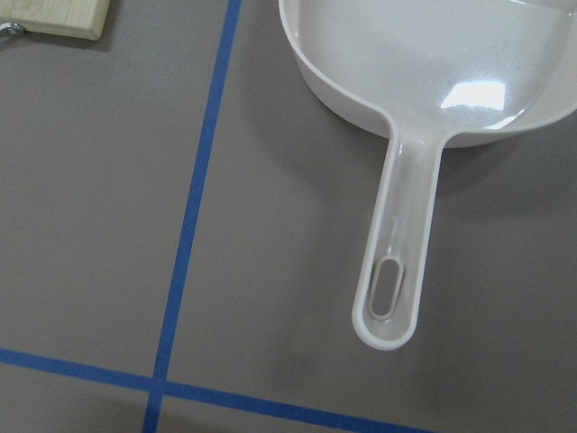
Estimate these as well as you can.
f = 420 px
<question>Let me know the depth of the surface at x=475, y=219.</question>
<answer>approx. 11.8 inches</answer>
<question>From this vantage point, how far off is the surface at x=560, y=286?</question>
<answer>approx. 11.5 inches</answer>
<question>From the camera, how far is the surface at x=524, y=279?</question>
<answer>approx. 11.6 inches</answer>
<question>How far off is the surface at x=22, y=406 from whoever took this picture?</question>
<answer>approx. 11.7 inches</answer>
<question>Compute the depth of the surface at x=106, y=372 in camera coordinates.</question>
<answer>approx. 11.7 inches</answer>
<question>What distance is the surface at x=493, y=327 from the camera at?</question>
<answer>approx. 11.5 inches</answer>
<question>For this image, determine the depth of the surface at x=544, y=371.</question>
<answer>approx. 11.3 inches</answer>
